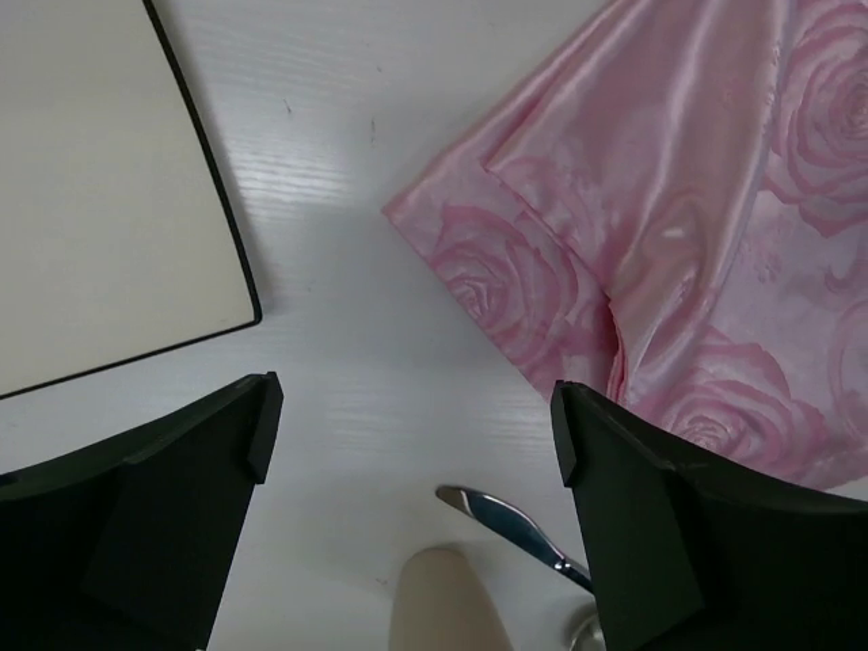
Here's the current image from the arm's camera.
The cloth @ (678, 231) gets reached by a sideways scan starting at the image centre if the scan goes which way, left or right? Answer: right
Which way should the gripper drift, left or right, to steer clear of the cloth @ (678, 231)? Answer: left
